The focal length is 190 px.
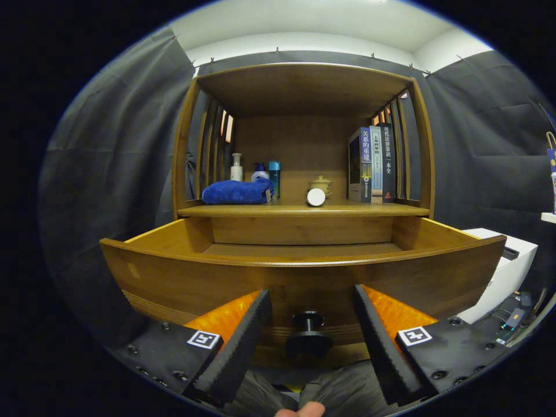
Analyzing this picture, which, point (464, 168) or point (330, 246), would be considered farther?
point (464, 168)

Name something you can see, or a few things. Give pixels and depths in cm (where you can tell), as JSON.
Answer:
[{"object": "teal can", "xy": [274, 176], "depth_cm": 66.1}, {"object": "brown wooden drawer", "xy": [178, 278], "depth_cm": 16.1}, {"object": "small beige lidded pot", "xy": [321, 184], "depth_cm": 60.5}, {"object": "white pump bottle", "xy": [236, 168], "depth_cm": 67.0}, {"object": "folded blue cloth", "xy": [237, 191], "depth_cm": 48.0}, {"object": "white box-shaped appliance", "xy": [505, 272]}]

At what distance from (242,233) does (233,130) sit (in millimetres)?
470

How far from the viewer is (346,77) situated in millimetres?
361

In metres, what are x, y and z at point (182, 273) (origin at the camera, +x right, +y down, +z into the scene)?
(-0.097, 0.070, 0.159)

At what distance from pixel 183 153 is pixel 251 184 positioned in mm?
201

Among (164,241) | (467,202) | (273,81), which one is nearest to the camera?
(164,241)

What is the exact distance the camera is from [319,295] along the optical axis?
14.3 centimetres

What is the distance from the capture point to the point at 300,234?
1.643 feet

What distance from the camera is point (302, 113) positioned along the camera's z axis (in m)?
0.652

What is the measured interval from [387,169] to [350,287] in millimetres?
461

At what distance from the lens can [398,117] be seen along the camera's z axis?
1.335 feet

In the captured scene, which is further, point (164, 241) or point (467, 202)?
point (467, 202)

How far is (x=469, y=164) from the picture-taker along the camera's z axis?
2.702ft

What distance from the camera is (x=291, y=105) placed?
58.6 centimetres

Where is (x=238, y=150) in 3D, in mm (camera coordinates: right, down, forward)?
(-165, -264, 715)

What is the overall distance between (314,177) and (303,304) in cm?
61.1

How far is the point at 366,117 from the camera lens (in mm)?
611
